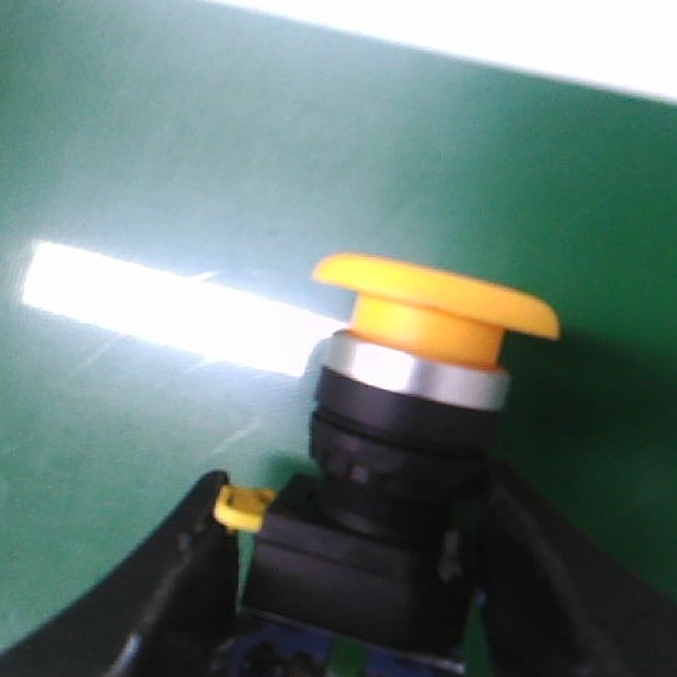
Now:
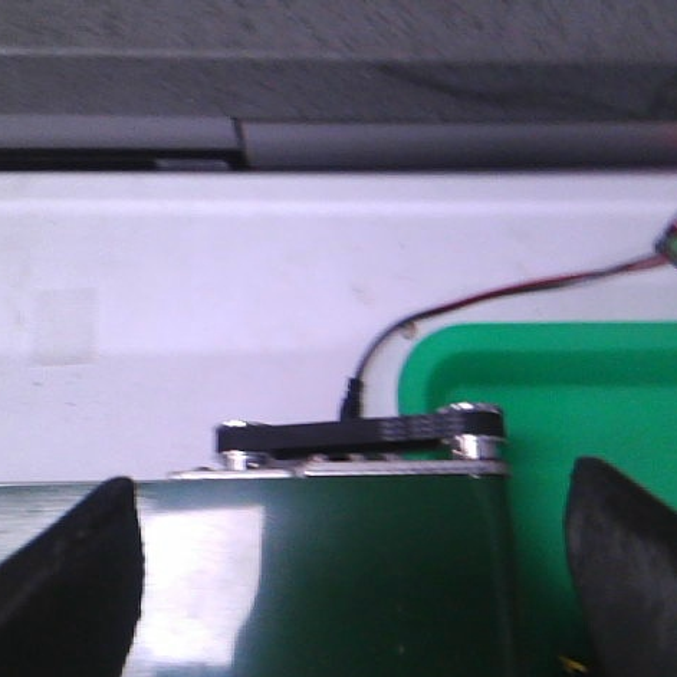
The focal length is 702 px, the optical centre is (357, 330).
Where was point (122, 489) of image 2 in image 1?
on the gripper
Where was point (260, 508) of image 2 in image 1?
out of view
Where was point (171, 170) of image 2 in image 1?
out of view
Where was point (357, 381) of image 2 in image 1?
out of view
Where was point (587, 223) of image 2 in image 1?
out of view
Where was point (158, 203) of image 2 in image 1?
out of view
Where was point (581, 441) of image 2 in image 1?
out of view
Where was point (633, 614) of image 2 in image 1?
on the gripper
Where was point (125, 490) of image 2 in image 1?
on the gripper
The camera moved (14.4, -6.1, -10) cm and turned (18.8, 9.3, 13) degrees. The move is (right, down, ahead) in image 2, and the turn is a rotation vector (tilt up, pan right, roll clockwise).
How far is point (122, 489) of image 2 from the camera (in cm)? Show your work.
In image 1: it moves with the camera, so can't triangulate
Estimated depth ~ 10.4 cm
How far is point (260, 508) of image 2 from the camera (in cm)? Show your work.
In image 1: out of view, so can't triangulate
Estimated depth ~ 26.1 cm
